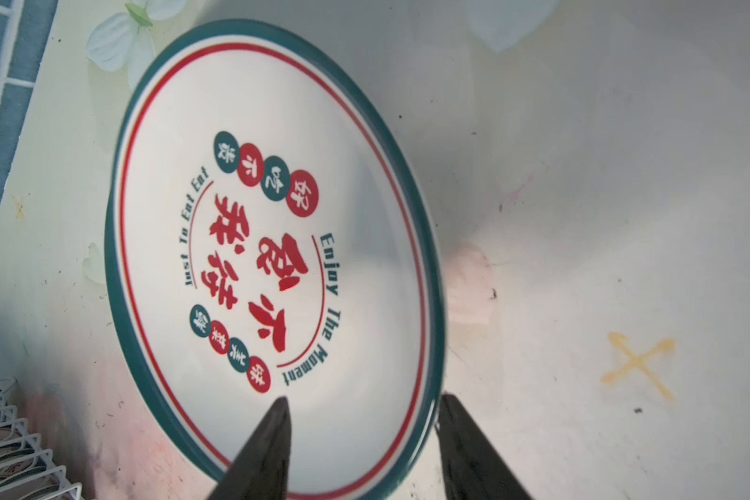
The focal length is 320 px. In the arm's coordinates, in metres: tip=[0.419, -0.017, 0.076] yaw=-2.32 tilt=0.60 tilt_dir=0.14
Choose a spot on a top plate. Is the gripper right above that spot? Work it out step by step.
Top plate: pixel (274, 249)
Going straight down, the gripper lands at: (419, 333)
Error right in the picture ≈ -0.073 m
Error up in the picture ≈ 0.034 m
Picture right, in the arm's axes = (cos(yaw), sin(yaw)) = (cos(-2.32), sin(-2.32)) = (-0.681, -0.732)
Picture up, in the arm's axes = (-sin(yaw), cos(yaw)) = (0.732, -0.681)
Move = error right · picture right + error up · picture up = -0.073 · (-0.681, -0.732) + 0.034 · (0.732, -0.681) = (0.075, 0.030) m
New position = tip + move = (0.419, -0.017) + (0.075, 0.030) = (0.494, 0.013) m
Distance to move = √(0.075² + 0.030²) = 0.081 m
Lined up (within 0.02 m)? 0.081 ≥ 0.02, so no
